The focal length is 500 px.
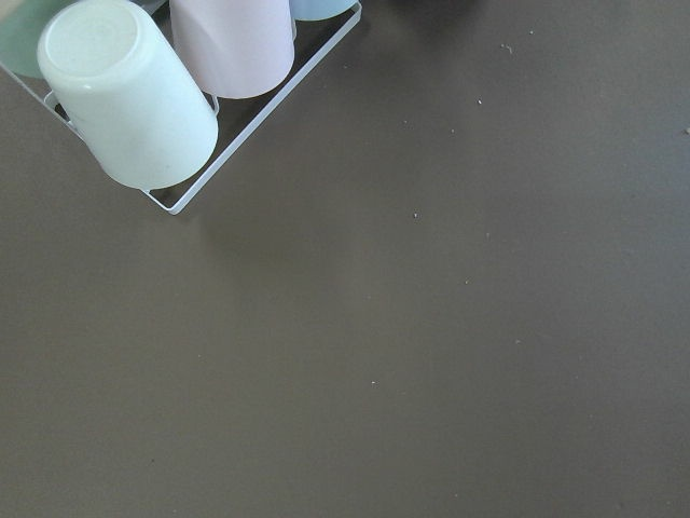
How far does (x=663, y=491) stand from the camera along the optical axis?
0.379m

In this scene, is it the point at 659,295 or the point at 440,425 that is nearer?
the point at 440,425

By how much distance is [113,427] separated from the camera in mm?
359

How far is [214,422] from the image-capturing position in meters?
0.364

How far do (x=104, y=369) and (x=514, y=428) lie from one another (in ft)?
1.007

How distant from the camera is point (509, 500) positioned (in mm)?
371

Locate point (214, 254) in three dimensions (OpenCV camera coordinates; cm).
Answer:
(-10.0, -0.6, 38.1)

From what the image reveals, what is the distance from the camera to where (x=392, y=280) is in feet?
1.272

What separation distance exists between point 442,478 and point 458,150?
25.3 cm

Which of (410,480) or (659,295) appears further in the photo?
(659,295)

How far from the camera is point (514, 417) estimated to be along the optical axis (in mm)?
379

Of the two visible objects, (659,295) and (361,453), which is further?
(659,295)

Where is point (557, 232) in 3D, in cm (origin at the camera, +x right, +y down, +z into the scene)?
(17.0, -2.4, 40.2)

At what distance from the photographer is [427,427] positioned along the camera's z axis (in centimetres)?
37.4

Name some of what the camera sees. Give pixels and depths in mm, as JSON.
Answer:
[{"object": "cup rack", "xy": [175, 207], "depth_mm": 379}]

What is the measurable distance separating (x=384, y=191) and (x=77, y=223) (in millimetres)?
235

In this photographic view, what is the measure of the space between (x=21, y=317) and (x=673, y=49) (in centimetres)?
57.2

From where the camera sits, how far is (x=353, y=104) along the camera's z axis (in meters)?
0.405
